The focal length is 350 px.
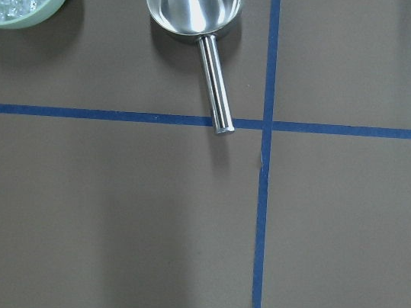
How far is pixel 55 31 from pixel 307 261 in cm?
36.2

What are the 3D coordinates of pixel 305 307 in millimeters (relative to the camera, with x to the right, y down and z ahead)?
(103, 158, 366)

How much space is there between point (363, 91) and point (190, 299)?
0.926 ft

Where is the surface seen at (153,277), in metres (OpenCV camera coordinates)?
(-0.055, 0.129, 0.372)

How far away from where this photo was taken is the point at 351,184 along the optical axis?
36.6cm

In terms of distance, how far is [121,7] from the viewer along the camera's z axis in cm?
37.7

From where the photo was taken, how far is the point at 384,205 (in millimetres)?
365

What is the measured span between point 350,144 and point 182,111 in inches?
7.11

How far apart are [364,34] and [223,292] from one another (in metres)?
0.309

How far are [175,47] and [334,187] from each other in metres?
0.224

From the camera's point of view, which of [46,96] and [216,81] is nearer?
[216,81]

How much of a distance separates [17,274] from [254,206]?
0.850 ft

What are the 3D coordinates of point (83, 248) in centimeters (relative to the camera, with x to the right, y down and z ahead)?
(-12.8, 9.9, 37.5)

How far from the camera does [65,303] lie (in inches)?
14.74

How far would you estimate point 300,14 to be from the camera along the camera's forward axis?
1.215ft

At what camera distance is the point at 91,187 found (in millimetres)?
376

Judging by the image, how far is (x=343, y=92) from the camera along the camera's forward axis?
1.207 ft

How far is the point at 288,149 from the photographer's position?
36.9cm

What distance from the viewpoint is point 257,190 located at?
37.0cm

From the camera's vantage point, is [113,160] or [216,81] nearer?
[216,81]
